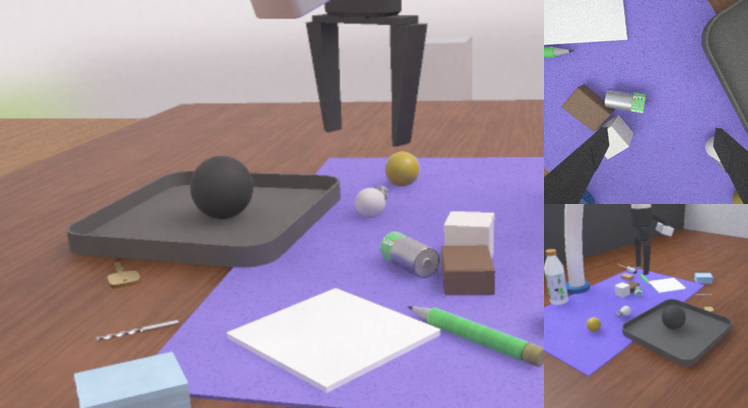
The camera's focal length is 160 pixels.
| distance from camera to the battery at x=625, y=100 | 20.7 cm |
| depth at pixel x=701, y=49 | 20.2 cm |
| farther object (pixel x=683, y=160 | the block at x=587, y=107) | Pixel x=683, y=160 |
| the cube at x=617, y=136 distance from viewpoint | 21.2 cm |
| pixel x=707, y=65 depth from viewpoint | 20.8 cm |
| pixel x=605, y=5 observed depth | 19.1 cm |
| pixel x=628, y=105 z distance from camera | 20.8 cm |
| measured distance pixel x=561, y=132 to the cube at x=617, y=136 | 10.5 cm |
